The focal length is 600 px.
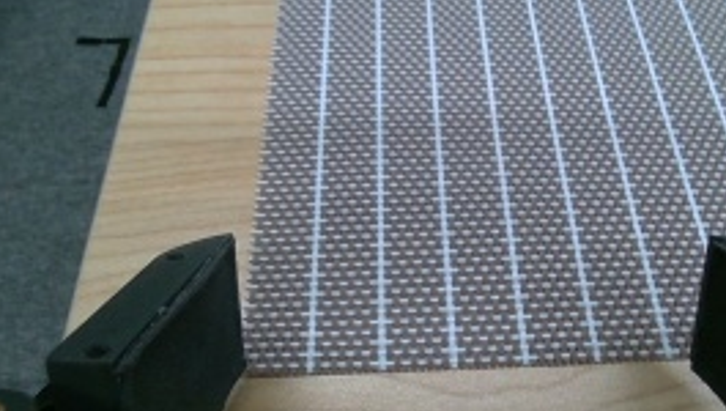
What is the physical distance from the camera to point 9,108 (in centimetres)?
108.9

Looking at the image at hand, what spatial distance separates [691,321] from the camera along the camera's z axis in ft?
0.335

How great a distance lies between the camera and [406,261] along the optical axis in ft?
0.374

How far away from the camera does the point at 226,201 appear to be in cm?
12.5

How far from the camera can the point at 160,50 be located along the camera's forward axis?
0.495 ft

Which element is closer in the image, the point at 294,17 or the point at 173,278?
the point at 173,278

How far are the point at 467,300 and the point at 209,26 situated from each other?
9.6cm

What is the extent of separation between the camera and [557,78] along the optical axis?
0.136 m

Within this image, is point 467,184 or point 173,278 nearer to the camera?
point 173,278

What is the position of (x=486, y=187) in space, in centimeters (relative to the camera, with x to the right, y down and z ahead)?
(2.6, -0.4, 12.1)

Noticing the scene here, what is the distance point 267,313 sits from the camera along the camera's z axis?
0.111 meters

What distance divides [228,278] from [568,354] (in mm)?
59

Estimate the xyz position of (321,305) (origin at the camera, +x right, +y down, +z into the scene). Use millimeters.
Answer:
(-7, 19, 111)

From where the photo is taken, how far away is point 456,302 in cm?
10.9

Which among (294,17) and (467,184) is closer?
(467,184)

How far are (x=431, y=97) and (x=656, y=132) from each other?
5.0 centimetres

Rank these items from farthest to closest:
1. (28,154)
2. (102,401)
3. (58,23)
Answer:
(58,23) → (28,154) → (102,401)

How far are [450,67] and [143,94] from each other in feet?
0.234

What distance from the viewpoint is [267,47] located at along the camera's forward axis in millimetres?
148

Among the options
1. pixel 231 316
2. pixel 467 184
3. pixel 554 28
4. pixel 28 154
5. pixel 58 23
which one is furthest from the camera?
pixel 58 23

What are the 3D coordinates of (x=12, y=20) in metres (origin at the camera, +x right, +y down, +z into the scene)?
(-0.665, -0.351, 1.214)
